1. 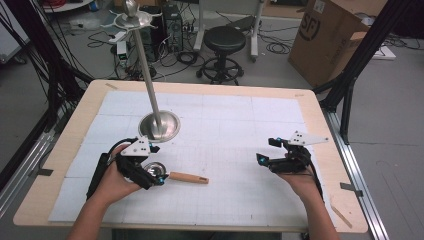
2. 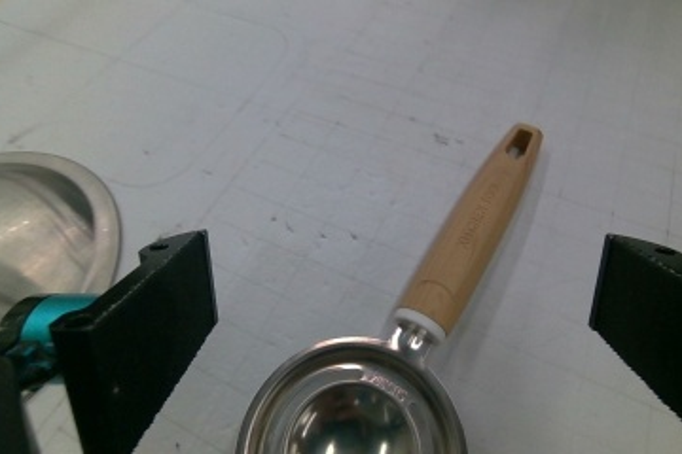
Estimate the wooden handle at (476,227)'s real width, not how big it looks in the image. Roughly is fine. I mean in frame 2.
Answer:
About 0.02 metres.
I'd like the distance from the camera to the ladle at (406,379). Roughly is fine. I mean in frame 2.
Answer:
About 0.14 metres.
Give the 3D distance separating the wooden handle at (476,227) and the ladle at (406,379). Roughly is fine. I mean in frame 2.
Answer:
About 0.07 metres.
